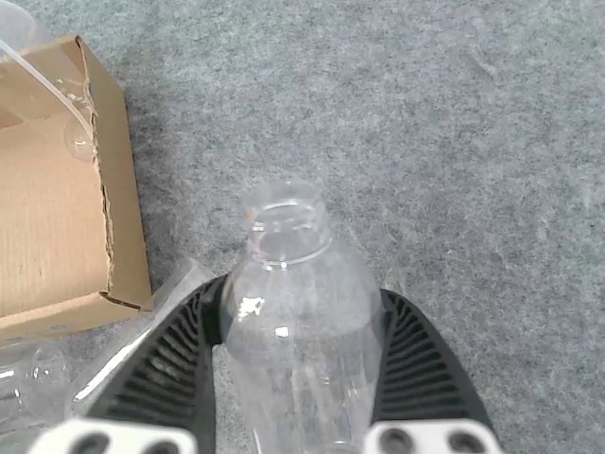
Q: The spot at (531, 304): less than 6.6 inches from camera?
A: no
Q: Is the spot at (222, 150) more distant from the camera than 7 inches?
A: yes
Q: what is distance of the spot at (496, 125) to the camera
Answer in inches.
A: 10.5 inches
Q: What's farther from the viewpoint: the spot at (194, 301) or the spot at (564, 331)?
A: the spot at (564, 331)
Q: Depth to the spot at (523, 61), please. Answer in inches.
A: 11.1 inches
Q: Depth reading at the spot at (183, 223) in inches?
A: 10.3 inches
Q: How far is the spot at (222, 150) from the spot at (183, 223) in inches?
A: 2.1 inches
